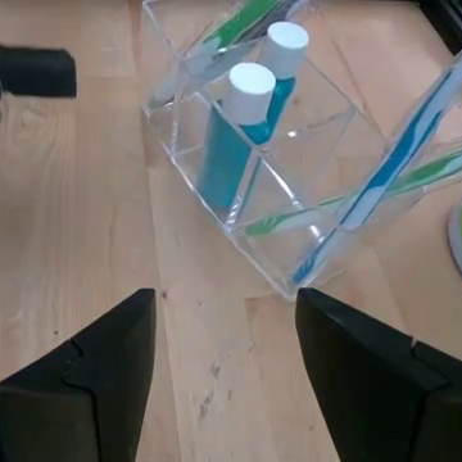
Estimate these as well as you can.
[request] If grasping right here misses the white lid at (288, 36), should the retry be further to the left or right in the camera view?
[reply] right
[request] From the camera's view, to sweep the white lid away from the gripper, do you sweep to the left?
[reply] no
